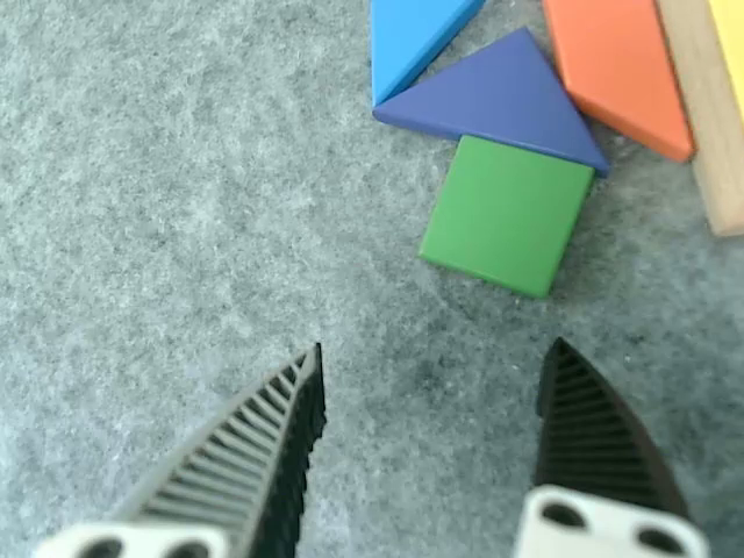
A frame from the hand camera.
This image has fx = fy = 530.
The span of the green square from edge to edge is 3.0 centimetres.
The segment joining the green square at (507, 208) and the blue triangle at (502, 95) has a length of 2.7 centimetres.
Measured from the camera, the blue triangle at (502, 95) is 12.6 centimetres away.
